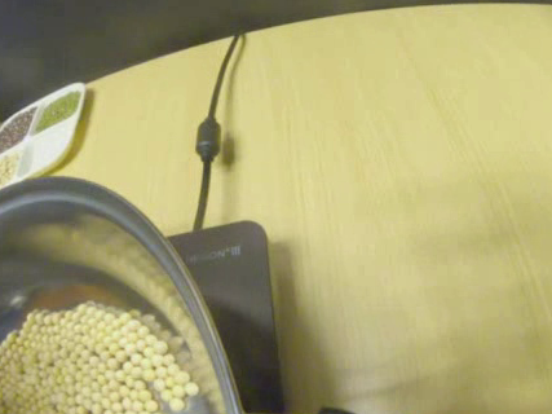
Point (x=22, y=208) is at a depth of 0.169 meters.
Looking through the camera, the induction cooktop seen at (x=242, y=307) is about 0.200 meters away.
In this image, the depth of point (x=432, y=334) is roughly 0.216 meters.
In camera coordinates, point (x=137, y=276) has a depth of 0.168 meters.
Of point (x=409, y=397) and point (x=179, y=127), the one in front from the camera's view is point (x=409, y=397).
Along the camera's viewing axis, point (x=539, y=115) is 0.294 meters out.
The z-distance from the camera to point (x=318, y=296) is 0.249 meters.
